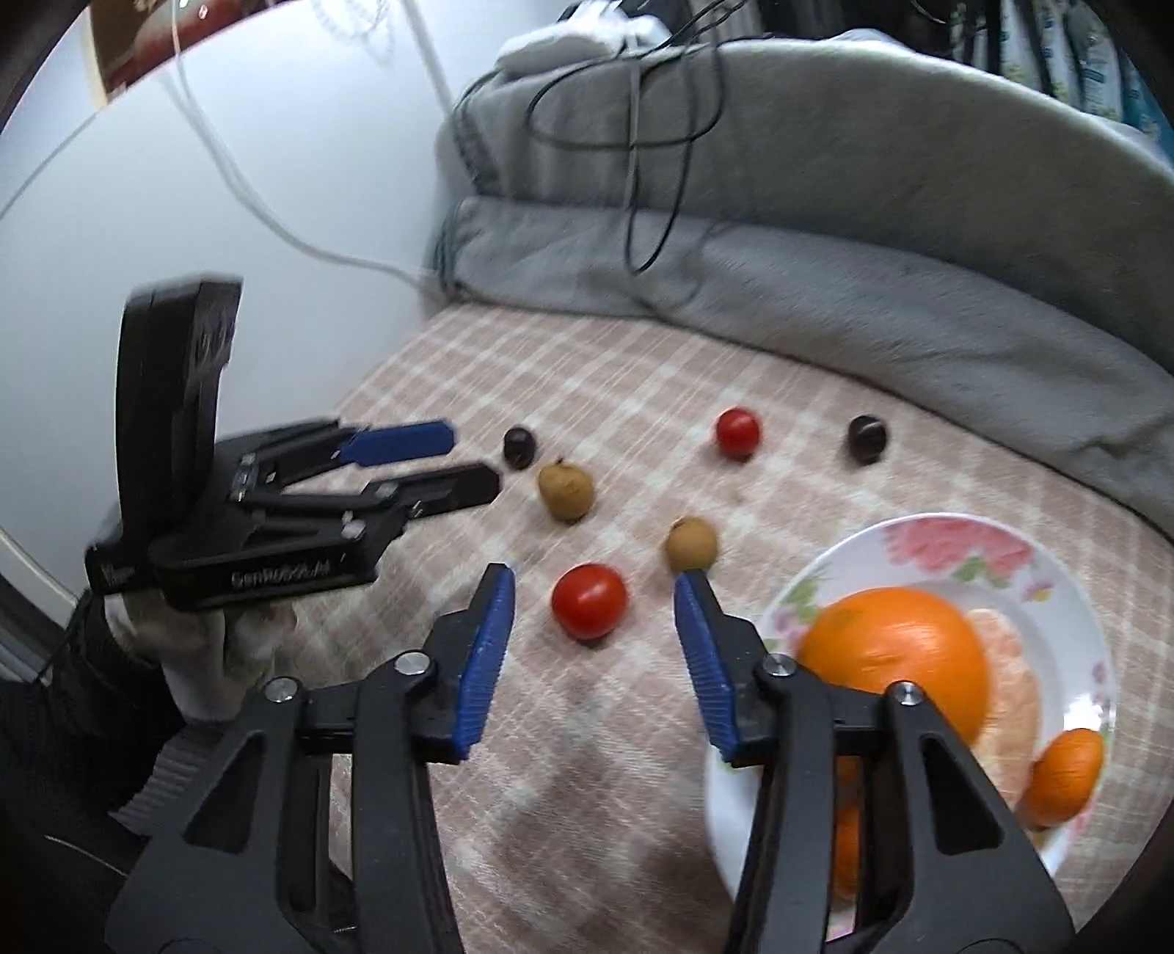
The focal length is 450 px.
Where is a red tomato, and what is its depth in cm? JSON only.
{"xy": [588, 601], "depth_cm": 17.2}
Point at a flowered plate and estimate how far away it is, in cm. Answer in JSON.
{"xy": [972, 561], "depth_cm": 13.3}
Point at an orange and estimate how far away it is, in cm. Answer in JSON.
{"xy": [870, 641], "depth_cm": 9.7}
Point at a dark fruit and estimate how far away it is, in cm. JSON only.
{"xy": [866, 432], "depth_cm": 19.8}
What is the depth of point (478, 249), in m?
0.391
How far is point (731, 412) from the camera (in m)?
0.225
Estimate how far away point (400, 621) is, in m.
0.210
